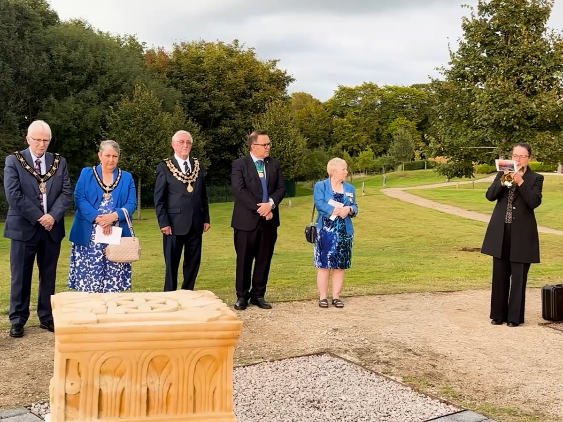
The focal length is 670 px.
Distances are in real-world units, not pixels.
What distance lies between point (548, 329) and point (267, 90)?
137 ft

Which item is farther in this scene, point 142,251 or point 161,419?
point 142,251

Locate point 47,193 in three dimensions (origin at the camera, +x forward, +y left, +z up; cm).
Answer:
(687, 243, 18)

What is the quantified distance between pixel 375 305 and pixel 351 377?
349 cm

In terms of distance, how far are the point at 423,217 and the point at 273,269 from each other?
708 inches

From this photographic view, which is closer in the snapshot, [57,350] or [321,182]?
[57,350]

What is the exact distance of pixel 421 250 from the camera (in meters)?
19.4

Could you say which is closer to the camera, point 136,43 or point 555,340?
point 555,340

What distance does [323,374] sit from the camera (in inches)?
232

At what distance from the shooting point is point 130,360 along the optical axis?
3.04 meters

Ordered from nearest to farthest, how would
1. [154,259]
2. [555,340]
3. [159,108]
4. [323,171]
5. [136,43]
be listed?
[555,340] < [154,259] < [159,108] < [136,43] < [323,171]

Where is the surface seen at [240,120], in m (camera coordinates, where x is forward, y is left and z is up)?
(47.12, 2.88, 6.37)

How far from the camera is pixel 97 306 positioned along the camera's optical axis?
332 cm

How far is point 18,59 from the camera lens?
3521cm

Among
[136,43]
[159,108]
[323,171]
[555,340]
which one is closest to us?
[555,340]

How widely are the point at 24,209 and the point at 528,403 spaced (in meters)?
4.93

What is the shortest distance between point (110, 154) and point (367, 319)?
11.9 ft

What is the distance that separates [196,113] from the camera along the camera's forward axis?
4723 cm

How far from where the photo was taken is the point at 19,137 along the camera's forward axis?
3539 cm

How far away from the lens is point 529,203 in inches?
313

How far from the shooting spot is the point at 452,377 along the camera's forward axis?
5.99 m

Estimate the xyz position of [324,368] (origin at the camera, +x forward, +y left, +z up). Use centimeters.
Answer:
(606, -38, -141)

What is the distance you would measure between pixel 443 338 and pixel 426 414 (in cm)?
259
